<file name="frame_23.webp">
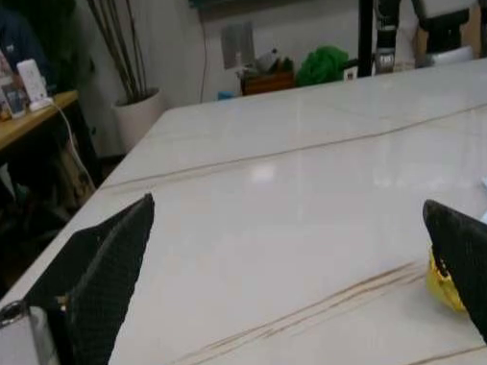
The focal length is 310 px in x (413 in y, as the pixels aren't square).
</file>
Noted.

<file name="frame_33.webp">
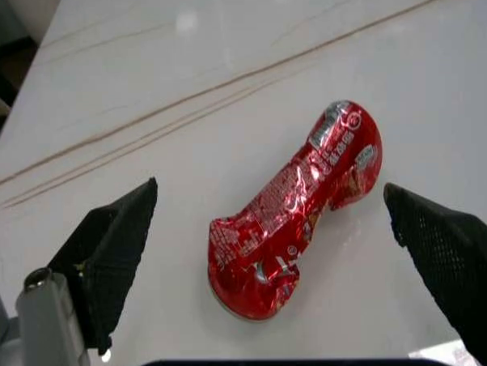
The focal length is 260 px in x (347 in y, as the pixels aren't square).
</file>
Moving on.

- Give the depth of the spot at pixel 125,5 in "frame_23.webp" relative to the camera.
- The distance between the lens and the spot at pixel 125,5 in "frame_23.webp" is 96.6 inches.
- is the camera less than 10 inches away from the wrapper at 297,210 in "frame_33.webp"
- yes
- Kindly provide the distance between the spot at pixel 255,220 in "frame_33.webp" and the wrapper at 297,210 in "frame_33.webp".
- The distance from the spot at pixel 255,220 in "frame_33.webp" to the wrapper at 297,210 in "frame_33.webp" is 1.0 inches.
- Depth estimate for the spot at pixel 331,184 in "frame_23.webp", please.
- Relative to the camera, the spot at pixel 331,184 in "frame_23.webp" sits at a depth of 19.4 inches.
